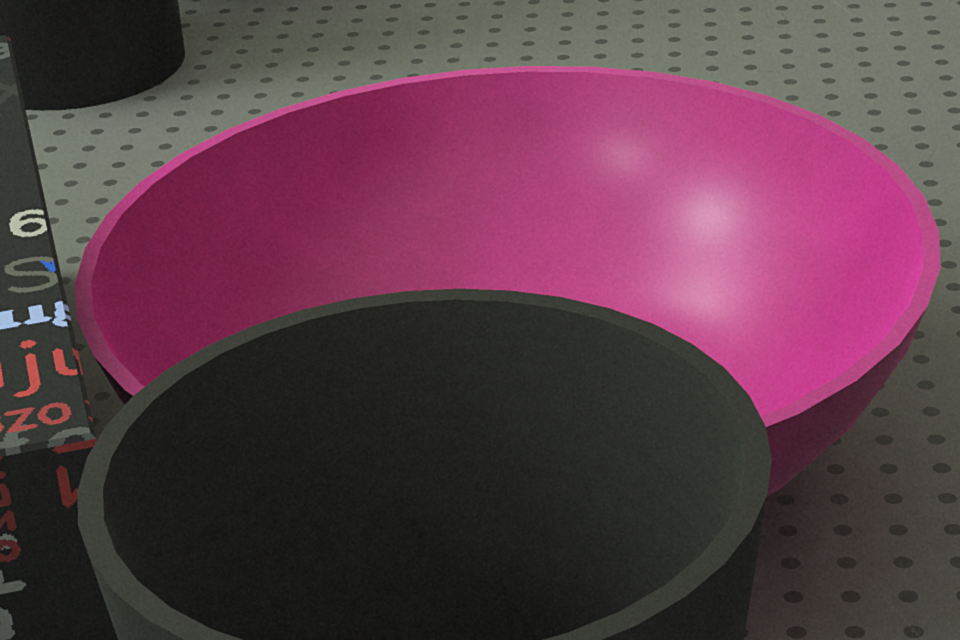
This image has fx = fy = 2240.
Operator: I want to know how far the spot at (617, 544) is from the camera.
Robot: 302 millimetres
Operator: How far is the spot at (360, 169) from where the picture was taken?
Robot: 478 millimetres
Operator: How far back from the lens is the spot at (451, 242)?
Robot: 480 millimetres
Operator: Next: the spot at (486, 496) or the spot at (729, 605), which is closer to the camera?
Robot: the spot at (729, 605)
